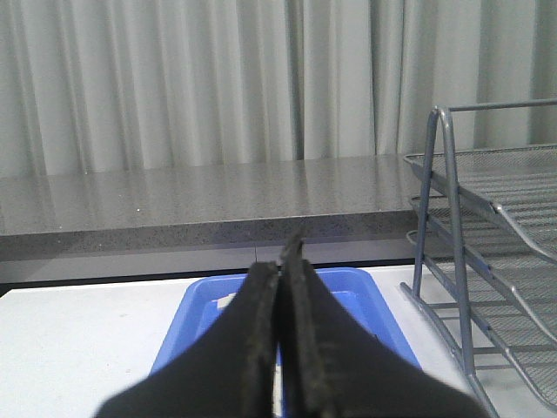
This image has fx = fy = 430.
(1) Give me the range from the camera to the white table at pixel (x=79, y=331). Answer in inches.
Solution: 22.3
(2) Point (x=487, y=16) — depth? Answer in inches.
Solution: 45.3
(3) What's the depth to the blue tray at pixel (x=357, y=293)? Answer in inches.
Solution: 23.7
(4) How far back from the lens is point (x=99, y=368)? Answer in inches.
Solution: 19.2
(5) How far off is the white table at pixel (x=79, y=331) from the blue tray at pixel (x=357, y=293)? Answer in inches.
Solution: 14.8
